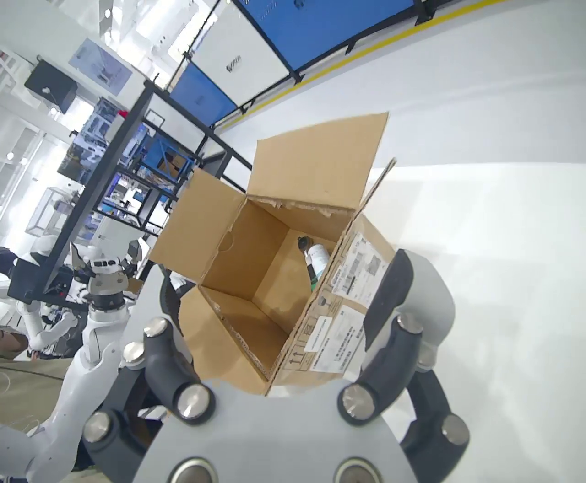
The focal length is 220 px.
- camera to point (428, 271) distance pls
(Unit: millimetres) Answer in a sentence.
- The camera sees point (428, 271) at a depth of 82 mm.
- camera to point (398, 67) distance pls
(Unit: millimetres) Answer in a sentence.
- The camera sees point (398, 67) at a depth of 1547 mm.
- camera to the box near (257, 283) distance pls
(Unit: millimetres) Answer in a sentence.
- The camera sees the box near (257, 283) at a depth of 549 mm.
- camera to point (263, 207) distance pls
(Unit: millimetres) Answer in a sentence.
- The camera sees point (263, 207) at a depth of 514 mm.
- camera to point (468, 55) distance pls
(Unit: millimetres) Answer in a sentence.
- The camera sees point (468, 55) at a depth of 1160 mm.
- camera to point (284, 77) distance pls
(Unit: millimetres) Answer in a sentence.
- The camera sees point (284, 77) at a depth of 2751 mm.
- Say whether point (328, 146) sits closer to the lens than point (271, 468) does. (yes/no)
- no
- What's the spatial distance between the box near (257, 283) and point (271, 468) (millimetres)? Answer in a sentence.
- The estimated distance from point (271, 468) to the box near (257, 283) is 510 mm.
